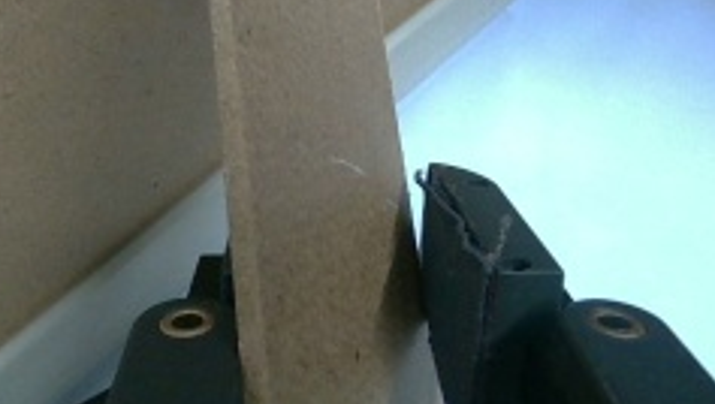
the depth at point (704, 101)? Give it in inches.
around 9.2 in
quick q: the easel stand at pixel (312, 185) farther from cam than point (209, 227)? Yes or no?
no
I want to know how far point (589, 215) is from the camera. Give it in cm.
around 20.5 cm
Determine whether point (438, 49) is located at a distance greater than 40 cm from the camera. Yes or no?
no
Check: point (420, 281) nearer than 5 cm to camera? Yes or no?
no
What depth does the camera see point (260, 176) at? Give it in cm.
around 7.6 cm
